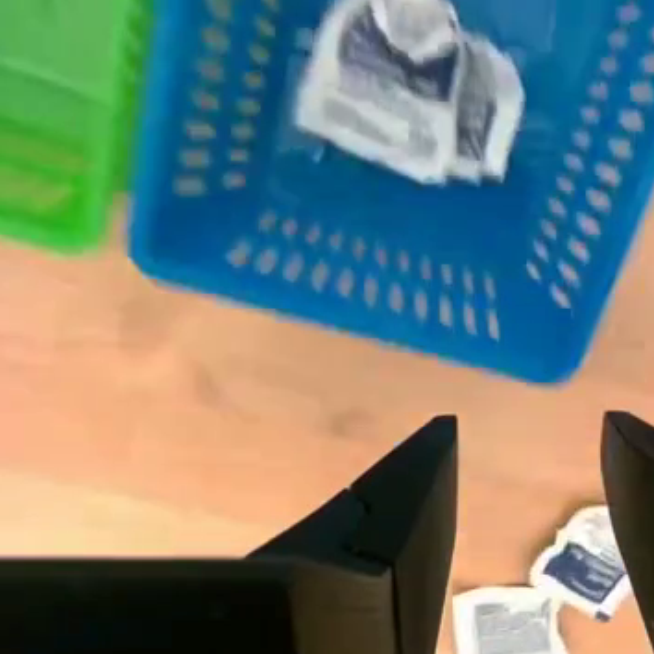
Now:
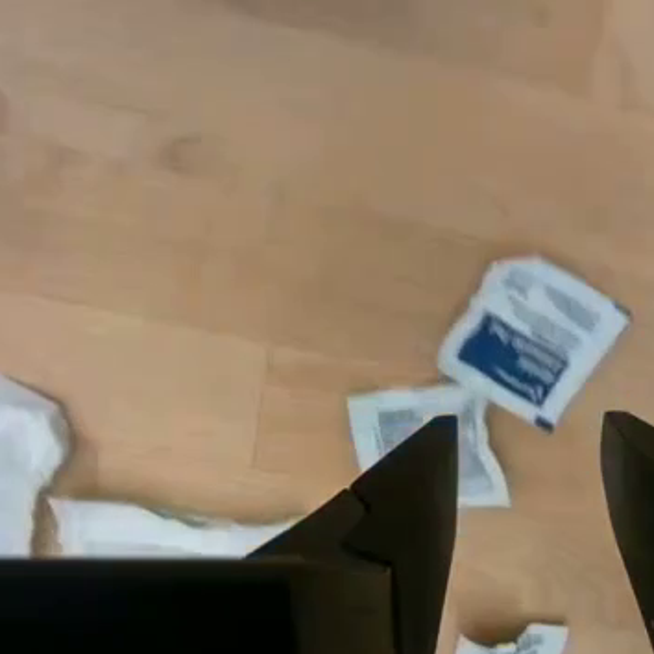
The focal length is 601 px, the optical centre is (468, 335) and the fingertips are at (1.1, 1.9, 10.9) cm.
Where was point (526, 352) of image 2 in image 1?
[595, 568]
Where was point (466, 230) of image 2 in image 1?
[562, 484]
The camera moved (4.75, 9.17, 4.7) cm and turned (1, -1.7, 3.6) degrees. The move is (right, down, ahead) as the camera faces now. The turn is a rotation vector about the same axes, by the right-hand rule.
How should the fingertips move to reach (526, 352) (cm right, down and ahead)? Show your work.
Match in image 1: (595, 568)
Lens distortion: small
Corrected for the turn = (595, 568) rotated by (-1, 1.7, -3.6) degrees = (630, 573)
Disparity in y = 573 - 352 = 221 px
Pixels from centre = 573 - 335 = 238 px
Depth = (focal length * move down - pixels from centre * move ahead) / disparity = (601 * 9.17 - 238 * 4.7) / 221 = (5511.17 - 1118.6) / 221 = 4392.57 / 221 = 19.9 cm
Right of the camera = (x - centre x) * depth / focal length = (526 - 468) * 19.9 / 601 = 1.9 cm
Down from the camera = (y - centre y) * depth / focal length = (352 - 335) * 19.9 / 601 = 0.6 cm
Offset = (right, down, depth) - fingertips = (1.9, 0.6, 19.9) - (1.1, 1.9, 10.9) = (0.8, -1.3, 9.0) cm
Is that point where the fingertips would close? no
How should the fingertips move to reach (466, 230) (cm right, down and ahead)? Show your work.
Match in image 1: (562, 484)
Lens distortion: small
Corrected for the turn = (562, 484) rotated by (-1, 1.7, -3.6) degrees = (590, 489)
Disparity in y = 489 - 230 = 259 px
Pixels from centre = 489 - 335 = 154 px
Depth = (focal length * move down - pixels from centre * move ahead) / disparity = (601 * 9.17 - 154 * 4.7) / 259 = (5511.17 - 723.8) / 259 = 4787.37 / 259 = 18.5 cm
Right of the camera = (x - centre x) * depth / focal length = (466 - 468) * 18.5 / 601 = -0.1 cm
Down from the camera = (y - centre y) * depth / focal length = (230 - 335) * 18.5 / 601 = -3.2 cm
Offset = (right, down, depth) - fingertips = (-0.1, -3.2, 18.5) - (1.1, 1.9, 10.9) = (-1.2, -5.1, 7.6) cm
Is that point where the fingertips would close? no
